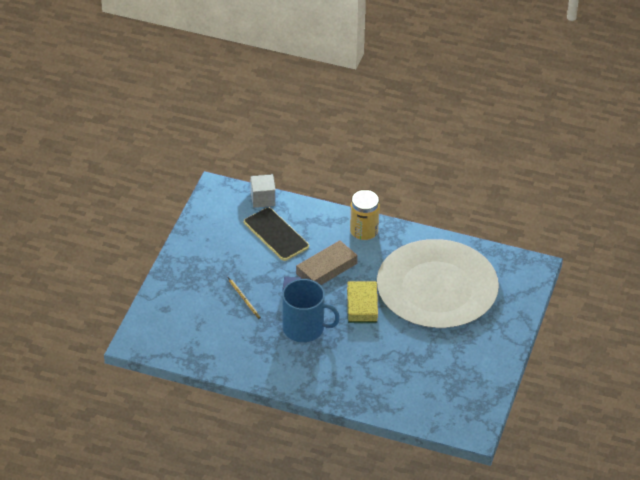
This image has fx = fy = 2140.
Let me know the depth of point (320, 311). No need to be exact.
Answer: Point (320, 311) appears at a camera distance of 15 feet.
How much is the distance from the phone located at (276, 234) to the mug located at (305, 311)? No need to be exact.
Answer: The segment joining the phone located at (276, 234) and the mug located at (305, 311) has a length of 1 foot.
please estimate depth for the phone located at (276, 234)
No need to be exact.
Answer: From the lens, the phone located at (276, 234) is about 16 feet away.
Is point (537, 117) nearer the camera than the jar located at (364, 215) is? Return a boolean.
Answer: False
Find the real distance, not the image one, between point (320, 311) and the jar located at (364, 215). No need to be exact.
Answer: Point (320, 311) and the jar located at (364, 215) are 1 foot apart.
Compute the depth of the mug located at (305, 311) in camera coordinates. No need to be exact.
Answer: The mug located at (305, 311) is at a depth of 15 feet.
